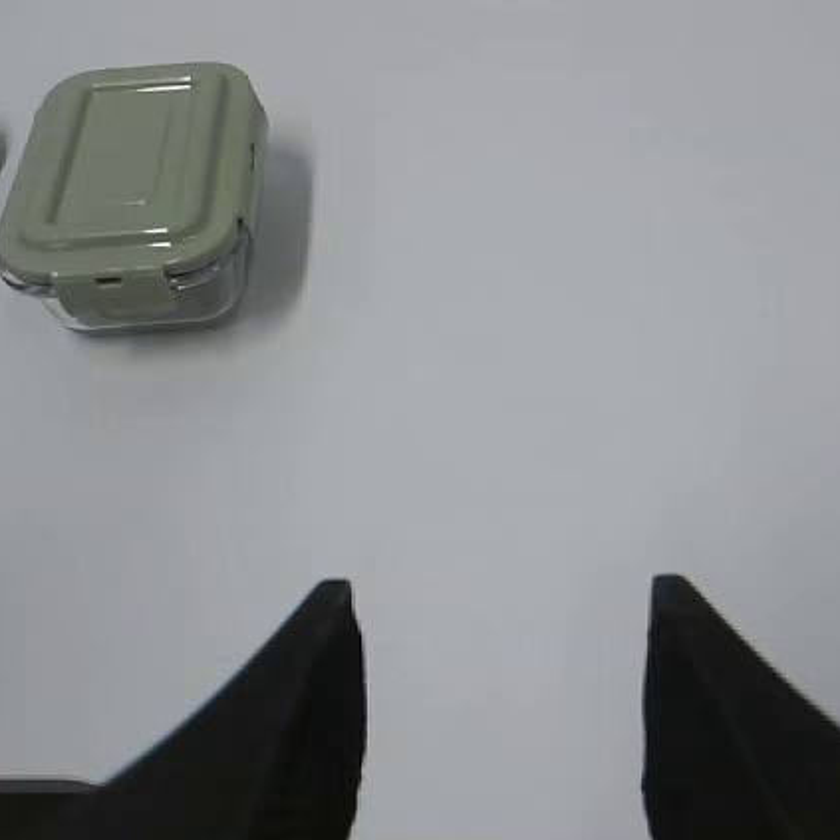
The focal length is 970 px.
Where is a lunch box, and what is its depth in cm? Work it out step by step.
Location: (132, 189)
Endpoints: (12, 179), (257, 211)
Span in the image = sqrt((257 - 12)^2 + (211 - 179)^2) = 247 px
Actual span ≈ 10.3 cm
Depth = focal length * actual span / span in the image = 970 * 10.3 / 247 = 40.4 cm
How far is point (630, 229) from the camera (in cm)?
47.8
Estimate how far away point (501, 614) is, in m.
0.365
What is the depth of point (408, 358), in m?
0.436
